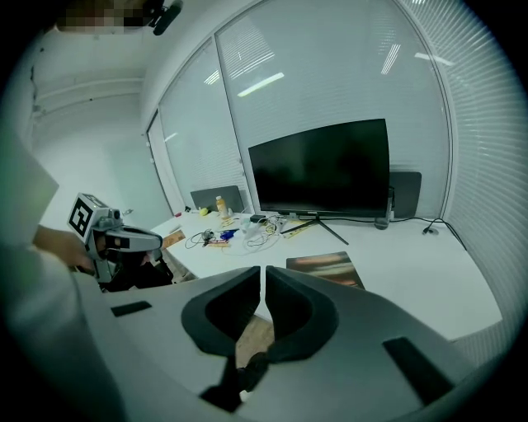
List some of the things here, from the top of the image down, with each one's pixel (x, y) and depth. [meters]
1. black curved monitor: [340, 169]; 0.419 m
2. orange juice bottle: [221, 205]; 0.948 m
3. white cable: [272, 221]; 0.748 m
4. black cable: [208, 235]; 0.743 m
5. blue plastic object: [226, 235]; 0.703 m

